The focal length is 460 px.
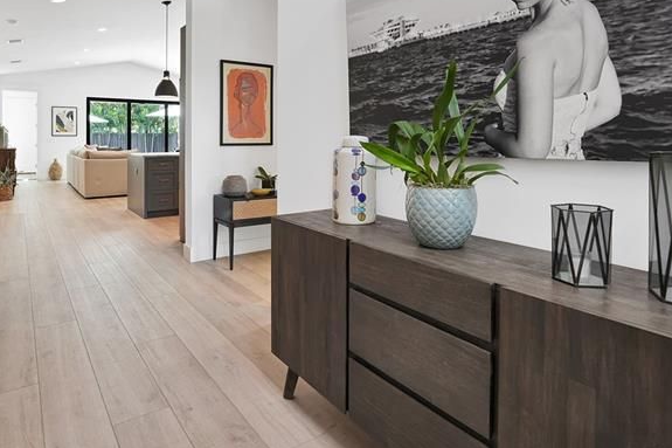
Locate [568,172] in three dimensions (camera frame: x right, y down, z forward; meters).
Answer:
(0.65, -0.16, 1.33)

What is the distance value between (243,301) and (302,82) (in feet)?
5.03

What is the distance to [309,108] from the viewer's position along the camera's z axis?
89.5 inches

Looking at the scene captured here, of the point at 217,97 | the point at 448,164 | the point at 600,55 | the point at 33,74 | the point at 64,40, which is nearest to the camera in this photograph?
the point at 600,55

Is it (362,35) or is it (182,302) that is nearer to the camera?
(362,35)

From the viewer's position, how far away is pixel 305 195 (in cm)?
235

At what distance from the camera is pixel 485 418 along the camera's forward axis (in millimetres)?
1165

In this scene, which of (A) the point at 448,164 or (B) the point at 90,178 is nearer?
(A) the point at 448,164

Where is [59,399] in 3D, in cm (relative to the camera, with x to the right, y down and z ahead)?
(-114, 70, 194)

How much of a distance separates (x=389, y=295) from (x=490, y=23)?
89 centimetres

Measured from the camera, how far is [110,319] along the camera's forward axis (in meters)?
2.75

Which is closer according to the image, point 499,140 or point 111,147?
point 499,140

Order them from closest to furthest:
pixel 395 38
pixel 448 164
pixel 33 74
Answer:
pixel 448 164
pixel 395 38
pixel 33 74

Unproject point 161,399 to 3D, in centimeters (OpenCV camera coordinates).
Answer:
(-72, 70, 197)

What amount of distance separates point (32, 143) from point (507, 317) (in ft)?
41.1

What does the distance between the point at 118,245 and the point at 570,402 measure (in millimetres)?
4432

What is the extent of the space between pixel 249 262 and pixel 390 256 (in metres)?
2.82

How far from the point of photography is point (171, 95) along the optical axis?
292 inches

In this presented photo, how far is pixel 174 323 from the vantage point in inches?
107

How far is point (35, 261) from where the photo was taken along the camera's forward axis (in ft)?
12.9

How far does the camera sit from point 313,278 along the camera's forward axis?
170 centimetres

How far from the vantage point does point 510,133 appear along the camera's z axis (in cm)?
141

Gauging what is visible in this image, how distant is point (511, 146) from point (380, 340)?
71cm
